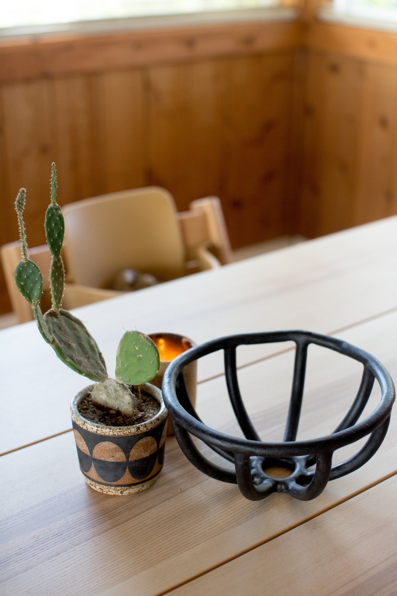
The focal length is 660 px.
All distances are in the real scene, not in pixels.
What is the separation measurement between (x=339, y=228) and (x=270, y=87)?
73 centimetres

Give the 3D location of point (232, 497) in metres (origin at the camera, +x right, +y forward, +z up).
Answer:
(0.04, 0.72, -0.22)

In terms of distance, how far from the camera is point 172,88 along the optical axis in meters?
2.74

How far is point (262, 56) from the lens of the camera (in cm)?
293

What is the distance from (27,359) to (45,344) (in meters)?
0.05

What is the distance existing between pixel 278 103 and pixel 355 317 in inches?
86.0

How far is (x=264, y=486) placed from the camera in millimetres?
705

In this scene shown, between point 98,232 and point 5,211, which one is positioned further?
point 5,211

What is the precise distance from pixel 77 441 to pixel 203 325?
414 millimetres

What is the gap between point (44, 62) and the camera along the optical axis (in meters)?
2.37

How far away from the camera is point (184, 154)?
2885 millimetres

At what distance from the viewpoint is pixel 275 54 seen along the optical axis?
2.97 metres

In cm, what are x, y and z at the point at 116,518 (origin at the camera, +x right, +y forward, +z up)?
(-9, 69, -23)

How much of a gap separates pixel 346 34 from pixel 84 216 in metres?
1.79

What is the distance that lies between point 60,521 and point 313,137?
2742 millimetres

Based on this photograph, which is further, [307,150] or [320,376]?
[307,150]

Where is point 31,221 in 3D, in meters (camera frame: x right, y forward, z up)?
(-0.65, 2.56, 0.29)

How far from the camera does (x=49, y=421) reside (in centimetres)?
85

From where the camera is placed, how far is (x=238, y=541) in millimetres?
657

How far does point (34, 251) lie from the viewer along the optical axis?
4.42ft

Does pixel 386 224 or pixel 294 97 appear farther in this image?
pixel 294 97

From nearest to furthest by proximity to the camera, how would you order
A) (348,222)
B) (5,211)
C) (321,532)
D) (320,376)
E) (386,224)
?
(321,532) → (320,376) → (386,224) → (5,211) → (348,222)

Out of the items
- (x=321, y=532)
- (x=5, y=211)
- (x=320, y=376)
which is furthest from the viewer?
(x=5, y=211)
